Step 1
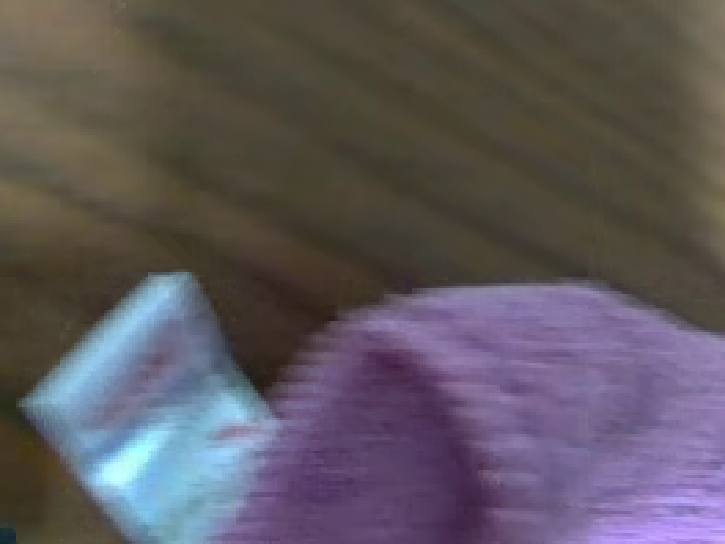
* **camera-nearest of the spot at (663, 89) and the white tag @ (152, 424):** white tag @ (152, 424)
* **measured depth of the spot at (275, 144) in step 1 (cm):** 12.0
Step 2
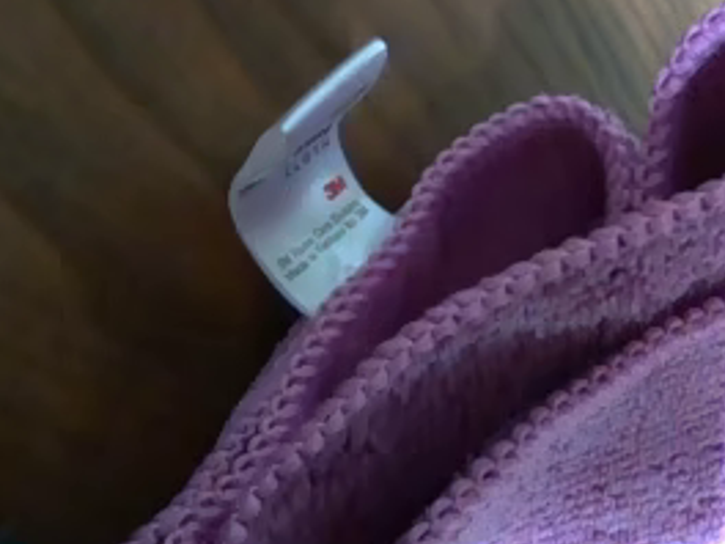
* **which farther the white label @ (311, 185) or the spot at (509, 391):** white label @ (311, 185)
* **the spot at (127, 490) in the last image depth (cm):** 11.1
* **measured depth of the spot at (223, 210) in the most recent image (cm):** 11.6
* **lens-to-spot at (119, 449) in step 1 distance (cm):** 11.4
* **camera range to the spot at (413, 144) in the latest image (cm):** 13.9
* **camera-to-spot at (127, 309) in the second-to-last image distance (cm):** 11.3
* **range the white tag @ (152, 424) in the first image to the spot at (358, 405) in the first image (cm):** 2.8
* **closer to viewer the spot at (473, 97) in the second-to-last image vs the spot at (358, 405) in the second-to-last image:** spot at (358, 405) in the second-to-last image
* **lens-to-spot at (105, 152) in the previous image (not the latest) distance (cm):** 11.0
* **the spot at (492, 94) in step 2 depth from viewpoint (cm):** 15.1
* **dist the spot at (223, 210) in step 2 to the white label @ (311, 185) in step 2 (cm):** 1.5
